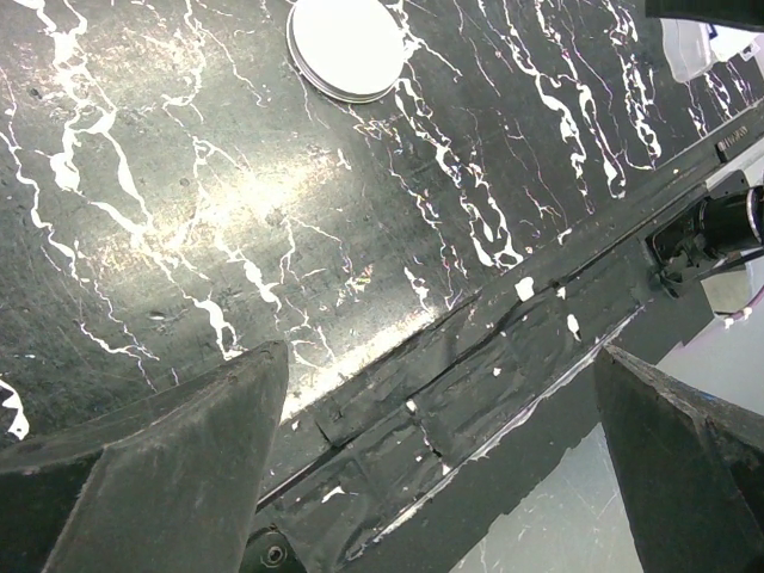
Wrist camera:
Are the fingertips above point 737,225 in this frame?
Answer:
No.
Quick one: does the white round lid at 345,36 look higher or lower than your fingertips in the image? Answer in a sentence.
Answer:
In the image, the white round lid at 345,36 appears higher than the fingertips.
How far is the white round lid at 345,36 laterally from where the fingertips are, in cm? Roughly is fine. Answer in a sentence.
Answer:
Measured left/right from the fingertips, the white round lid at 345,36 sits 7cm to the left.
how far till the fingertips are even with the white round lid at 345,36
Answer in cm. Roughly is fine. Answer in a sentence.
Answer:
Projected onto the approach axis, the distance from the fingertips to the white round lid at 345,36 comes to 29cm.
